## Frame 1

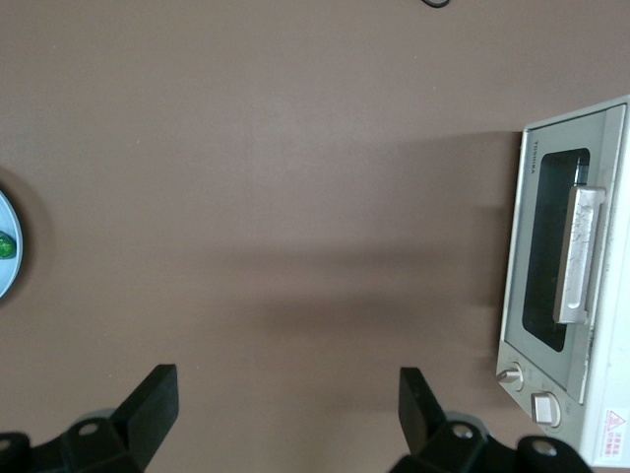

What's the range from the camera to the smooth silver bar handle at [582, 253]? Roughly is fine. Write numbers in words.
thirty-six centimetres
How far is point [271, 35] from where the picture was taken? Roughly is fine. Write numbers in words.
fifty-one centimetres
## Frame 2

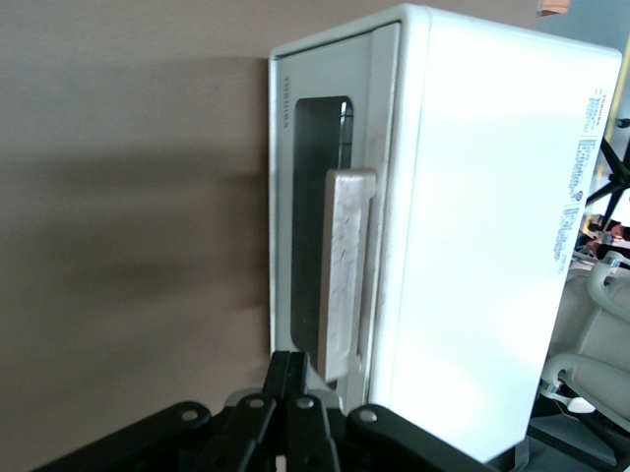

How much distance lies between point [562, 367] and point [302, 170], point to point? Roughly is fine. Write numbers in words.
one hundred forty-two centimetres
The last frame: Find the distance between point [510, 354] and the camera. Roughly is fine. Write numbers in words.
thirty-one centimetres
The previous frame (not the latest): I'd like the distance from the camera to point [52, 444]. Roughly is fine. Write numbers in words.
nine centimetres
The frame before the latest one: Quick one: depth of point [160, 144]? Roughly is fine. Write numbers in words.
fifty-three centimetres
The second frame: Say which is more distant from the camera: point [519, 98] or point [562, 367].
point [562, 367]
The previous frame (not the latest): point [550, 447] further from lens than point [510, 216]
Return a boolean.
false
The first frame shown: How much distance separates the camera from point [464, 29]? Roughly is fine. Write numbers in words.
fifty-two centimetres
